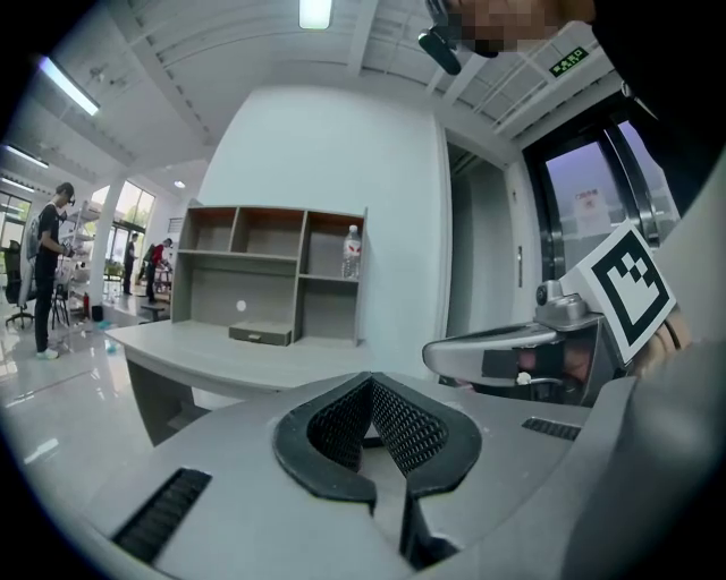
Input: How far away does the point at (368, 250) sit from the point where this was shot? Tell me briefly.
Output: The z-distance from the camera to the point at (368, 250) is 83.1 cm.
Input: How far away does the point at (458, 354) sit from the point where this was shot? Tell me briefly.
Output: The z-distance from the camera to the point at (458, 354) is 11.1 cm.
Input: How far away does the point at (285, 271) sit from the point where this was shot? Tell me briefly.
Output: The z-distance from the camera to the point at (285, 271) is 73.8 cm.
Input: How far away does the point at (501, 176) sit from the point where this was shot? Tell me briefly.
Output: The z-distance from the camera to the point at (501, 176) is 144.4 cm.
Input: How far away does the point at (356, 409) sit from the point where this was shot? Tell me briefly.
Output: The z-distance from the camera to the point at (356, 409) is 8.2 cm.
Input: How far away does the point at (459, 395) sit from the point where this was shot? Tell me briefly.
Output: The z-distance from the camera to the point at (459, 395) is 6.8 cm.
